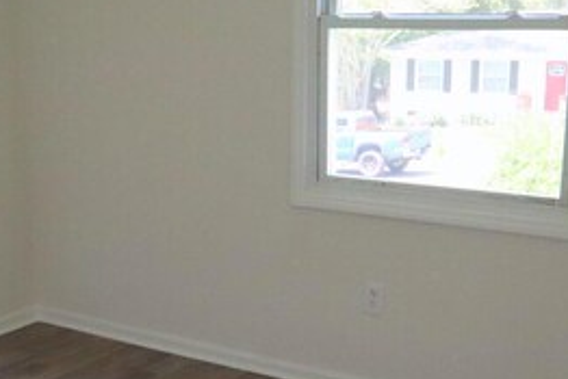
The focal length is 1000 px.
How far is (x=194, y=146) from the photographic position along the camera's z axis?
402cm

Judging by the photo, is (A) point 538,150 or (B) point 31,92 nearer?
(A) point 538,150

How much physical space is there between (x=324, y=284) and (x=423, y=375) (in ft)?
1.66

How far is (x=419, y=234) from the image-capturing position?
11.8ft

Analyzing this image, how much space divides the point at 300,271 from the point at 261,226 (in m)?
0.24

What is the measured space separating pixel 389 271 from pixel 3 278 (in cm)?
182

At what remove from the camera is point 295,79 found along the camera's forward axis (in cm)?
372

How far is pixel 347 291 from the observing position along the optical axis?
377 cm

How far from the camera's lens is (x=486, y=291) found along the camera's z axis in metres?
3.48

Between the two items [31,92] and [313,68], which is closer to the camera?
[313,68]

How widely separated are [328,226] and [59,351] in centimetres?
132

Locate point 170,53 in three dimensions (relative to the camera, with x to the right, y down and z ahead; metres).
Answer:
(-0.45, -0.54, 4.00)

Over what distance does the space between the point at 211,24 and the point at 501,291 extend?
1472 millimetres

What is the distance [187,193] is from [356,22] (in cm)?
99

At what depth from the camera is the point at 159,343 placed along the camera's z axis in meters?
4.24

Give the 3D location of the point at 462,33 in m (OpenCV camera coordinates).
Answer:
(0.58, -0.50, 3.42)

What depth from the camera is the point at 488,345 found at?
351 cm

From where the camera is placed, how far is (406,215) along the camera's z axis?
11.8 ft

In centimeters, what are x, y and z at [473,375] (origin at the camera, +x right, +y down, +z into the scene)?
(67, 66, 355)

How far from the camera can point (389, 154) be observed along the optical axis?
3656 millimetres

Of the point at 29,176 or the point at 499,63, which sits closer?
the point at 499,63
